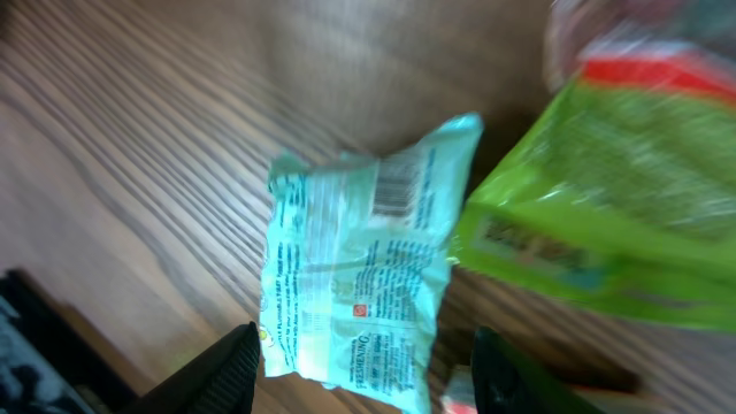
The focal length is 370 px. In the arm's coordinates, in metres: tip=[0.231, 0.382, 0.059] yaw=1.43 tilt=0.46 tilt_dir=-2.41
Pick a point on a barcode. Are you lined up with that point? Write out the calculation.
Barcode: at (397, 182)
Going straight down, the gripper lands at: (411, 282)
Offset right in the picture ≈ -0.003 m
Offset up in the picture ≈ 0.038 m
Picture right, in the arm's axes = (cos(yaw), sin(yaw)) = (cos(1.43), sin(1.43)) = (0.140, 0.990)
Picture up, in the arm's axes = (-sin(yaw), cos(yaw)) = (-0.990, 0.140)
Move = offset right · picture right + offset up · picture up = -0.003 · (0.140, 0.990) + 0.038 · (-0.990, 0.140) = (-0.038, 0.002) m
Goal = tip + move = (0.231, 0.382) + (-0.038, 0.002) = (0.193, 0.384) m
Distance to move = √((-0.038)² + 0.002²) = 0.038 m
Lined up (within 0.02 m)? 0.038 ≥ 0.02, so no
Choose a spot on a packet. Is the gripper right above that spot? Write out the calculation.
Packet: at (357, 275)
Going straight down, the gripper lands at: (411, 282)
Offset right in the picture ≈ -0.020 m
Offset up in the picture ≈ 0.002 m
Picture right, in the arm's axes = (cos(yaw), sin(yaw)) = (cos(1.43), sin(1.43)) = (0.140, 0.990)
Picture up, in the arm's axes = (-sin(yaw), cos(yaw)) = (-0.990, 0.140)
Move = offset right · picture right + offset up · picture up = -0.020 · (0.140, 0.990) + 0.002 · (-0.990, 0.140) = (-0.005, -0.020) m
Goal = tip + move = (0.231, 0.382) + (-0.005, -0.020) = (0.226, 0.362) m
Distance to move = √((-0.005)² + (-0.020)²) = 0.021 m
Lined up (within 0.02 m)? 0.021 ≥ 0.02, so no
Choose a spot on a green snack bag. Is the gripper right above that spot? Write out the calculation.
Green snack bag: at (596, 224)
Going straight down, the gripper lands at: (411, 282)
Offset right in the picture ≈ 0.058 m
Offset up in the picture ≈ 0.025 m
Picture right, in the arm's axes = (cos(yaw), sin(yaw)) = (cos(1.43), sin(1.43)) = (0.140, 0.990)
Picture up, in the arm's axes = (-sin(yaw), cos(yaw)) = (-0.990, 0.140)
Move = offset right · picture right + offset up · picture up = 0.058 · (0.140, 0.990) + 0.025 · (-0.990, 0.140) = (-0.017, 0.061) m
Goal = tip + move = (0.231, 0.382) + (-0.017, 0.061) = (0.214, 0.443) m
Distance to move = √((-0.017)² + 0.061²) = 0.063 m
Lined up (within 0.02 m)? 0.063 ≥ 0.02, so no
